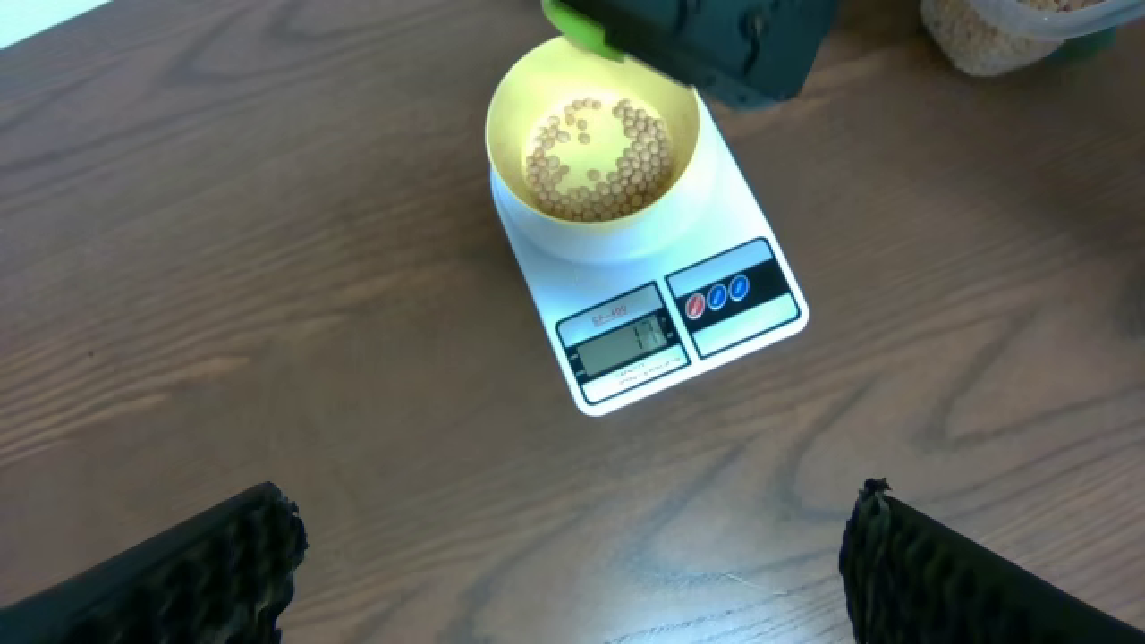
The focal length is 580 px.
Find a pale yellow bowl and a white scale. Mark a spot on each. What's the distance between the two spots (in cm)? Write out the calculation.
Pale yellow bowl: at (562, 74), depth: about 35.1 cm
White scale: at (653, 319), depth: about 35.5 cm
Difference in the image plane: about 15.9 cm
Depth difference = 35.5 - 35.1 = 0.4 cm
Straight-line distance = sqrt(difference in the image plane^2 + depth difference^2) = sqrt(15.9^2 + 0.4^2) = 15.9 cm
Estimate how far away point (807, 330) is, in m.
0.363
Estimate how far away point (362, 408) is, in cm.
38.0
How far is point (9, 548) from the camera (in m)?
0.381
